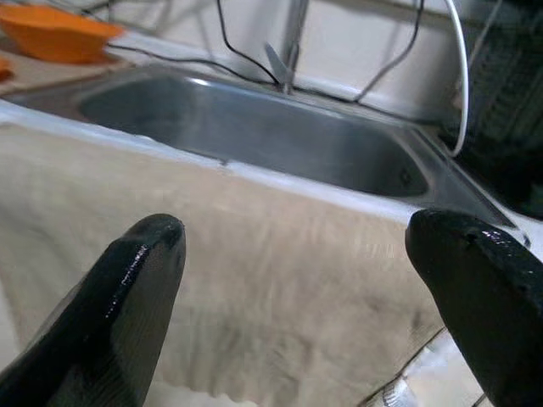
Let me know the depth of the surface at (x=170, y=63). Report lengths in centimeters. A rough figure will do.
74 centimeters.

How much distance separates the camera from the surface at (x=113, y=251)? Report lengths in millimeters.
About 71 millimeters.

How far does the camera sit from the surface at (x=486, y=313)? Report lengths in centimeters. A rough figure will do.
Somewhere near 7 centimeters.

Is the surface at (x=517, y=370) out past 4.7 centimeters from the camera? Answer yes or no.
Yes.

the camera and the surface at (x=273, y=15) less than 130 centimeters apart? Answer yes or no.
Yes.

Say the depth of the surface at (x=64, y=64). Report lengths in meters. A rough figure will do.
Close to 0.53 meters.

